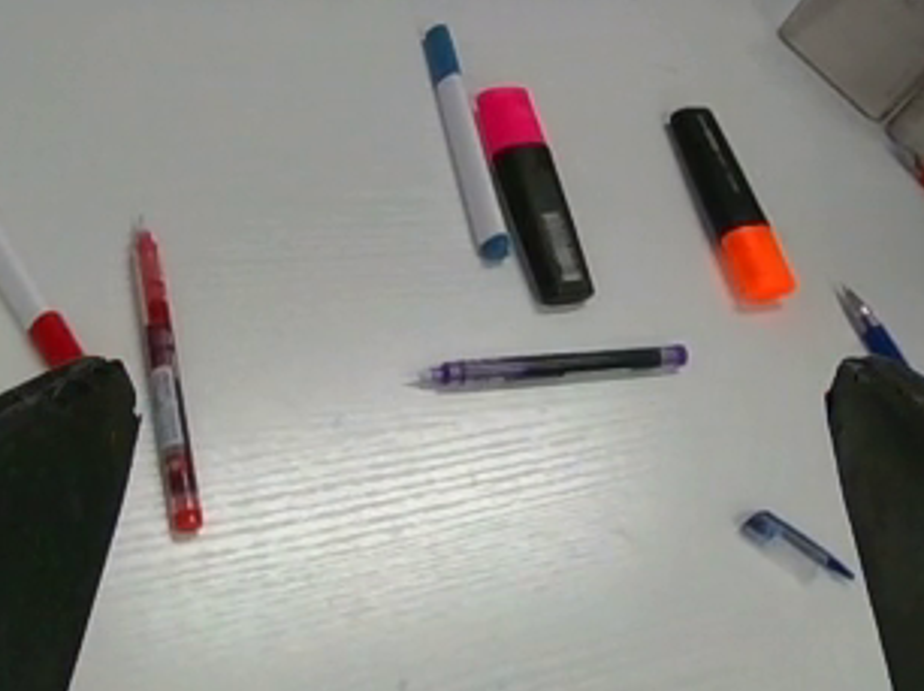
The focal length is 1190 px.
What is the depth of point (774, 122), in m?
0.612
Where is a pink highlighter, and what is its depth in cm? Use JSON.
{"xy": [532, 191], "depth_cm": 50.8}
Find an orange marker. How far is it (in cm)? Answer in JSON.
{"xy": [729, 203], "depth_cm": 54.8}
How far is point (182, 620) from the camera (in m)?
0.378
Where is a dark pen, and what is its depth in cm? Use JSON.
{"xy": [554, 369], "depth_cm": 47.6}
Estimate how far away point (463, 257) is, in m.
0.493
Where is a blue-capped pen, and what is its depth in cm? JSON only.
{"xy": [463, 140], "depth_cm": 52.1}
